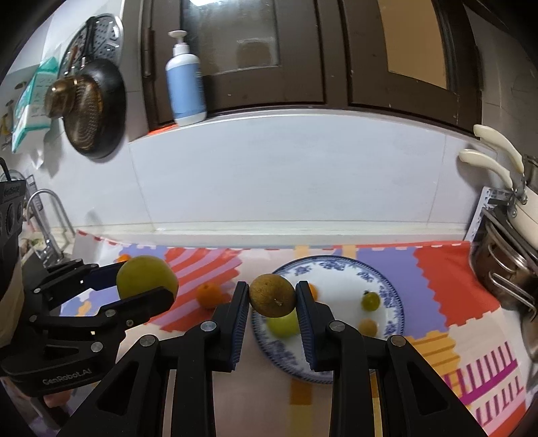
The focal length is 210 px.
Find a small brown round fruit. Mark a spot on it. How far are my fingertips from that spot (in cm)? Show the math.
Where the fingertips would meet: pixel (273, 288), depth ≈ 12.9 cm
Small brown round fruit: pixel (272, 300), depth ≈ 10.3 cm
Ahead = object depth - fingertip depth = 10.3 - 12.9 = -2.6 cm
Right of the fingertips ≈ -0.1 cm
Down from the fingertips ≈ -0.1 cm
Distance = √(ahead² + right² + down²) = √((-2.6)² + (-0.1)² + (-0.1)²) = 2.6 cm
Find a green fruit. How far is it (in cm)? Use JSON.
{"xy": [283, 324], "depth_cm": 22.5}
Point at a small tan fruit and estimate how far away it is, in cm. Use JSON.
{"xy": [367, 326], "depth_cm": 22.2}
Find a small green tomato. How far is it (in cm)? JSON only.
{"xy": [370, 300], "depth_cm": 25.4}
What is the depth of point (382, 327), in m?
0.230
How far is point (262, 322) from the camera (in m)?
0.255
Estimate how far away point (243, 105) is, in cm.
32.0
